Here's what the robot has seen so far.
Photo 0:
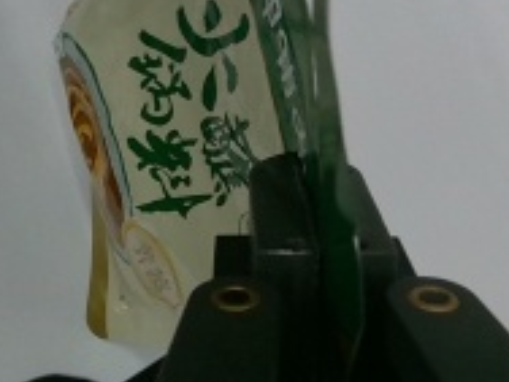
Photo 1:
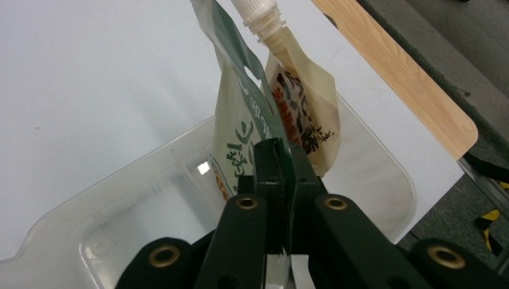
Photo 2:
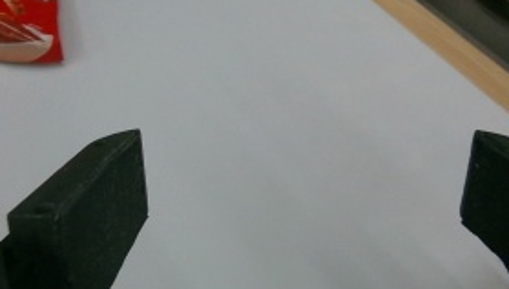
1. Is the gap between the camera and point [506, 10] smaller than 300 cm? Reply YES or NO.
YES
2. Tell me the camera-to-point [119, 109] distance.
29.0 cm
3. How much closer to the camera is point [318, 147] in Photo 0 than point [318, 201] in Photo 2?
19.0 cm
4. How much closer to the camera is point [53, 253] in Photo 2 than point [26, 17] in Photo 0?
17.4 cm
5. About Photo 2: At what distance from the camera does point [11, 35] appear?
28.2 cm
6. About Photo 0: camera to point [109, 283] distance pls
21.4 cm
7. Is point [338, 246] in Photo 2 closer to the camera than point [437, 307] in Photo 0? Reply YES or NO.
NO
